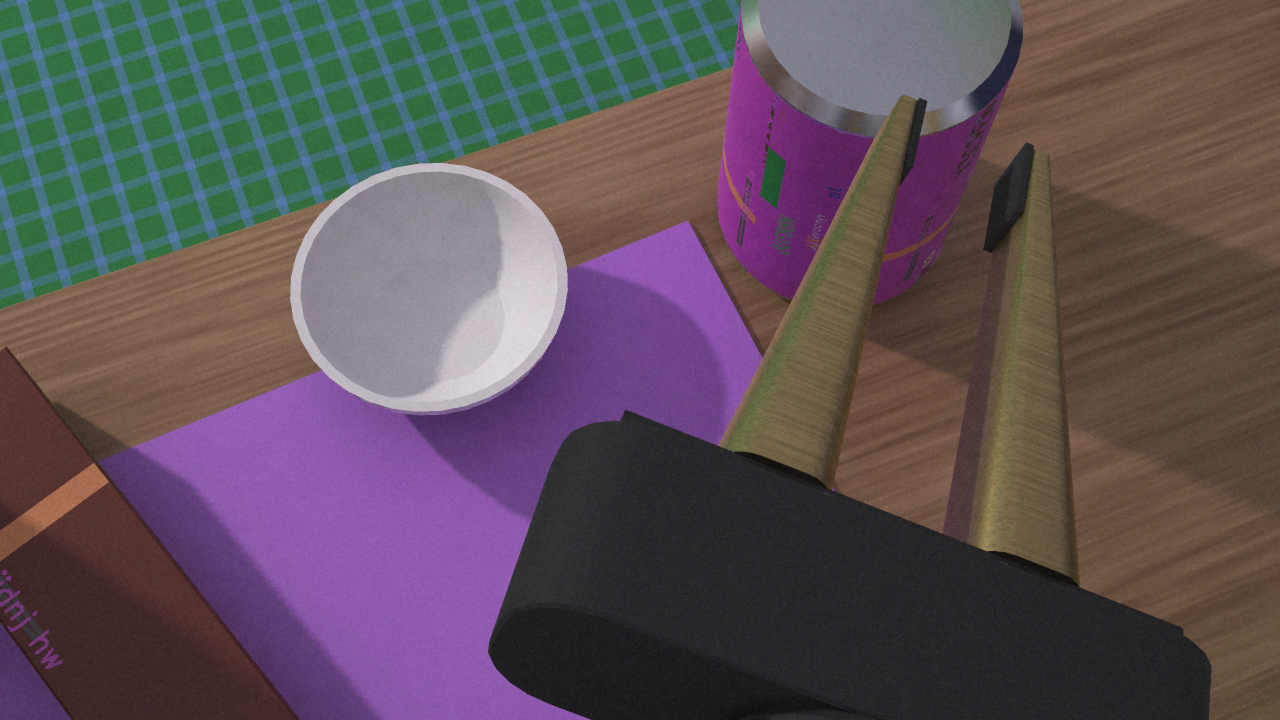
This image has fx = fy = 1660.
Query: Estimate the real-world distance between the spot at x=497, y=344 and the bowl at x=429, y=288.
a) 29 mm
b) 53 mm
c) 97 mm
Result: a) 29 mm
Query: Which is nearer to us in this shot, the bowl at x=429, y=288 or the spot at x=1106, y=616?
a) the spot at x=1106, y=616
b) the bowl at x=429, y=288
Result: a) the spot at x=1106, y=616
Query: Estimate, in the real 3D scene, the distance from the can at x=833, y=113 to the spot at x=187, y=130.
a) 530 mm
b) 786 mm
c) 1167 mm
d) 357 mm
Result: c) 1167 mm
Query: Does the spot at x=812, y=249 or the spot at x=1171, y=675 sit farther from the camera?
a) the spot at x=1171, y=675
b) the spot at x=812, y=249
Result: b) the spot at x=812, y=249
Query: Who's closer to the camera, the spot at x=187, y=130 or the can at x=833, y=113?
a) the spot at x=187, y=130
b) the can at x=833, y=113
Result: b) the can at x=833, y=113
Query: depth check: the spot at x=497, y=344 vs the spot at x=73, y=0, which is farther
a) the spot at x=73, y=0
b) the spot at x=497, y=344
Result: a) the spot at x=73, y=0
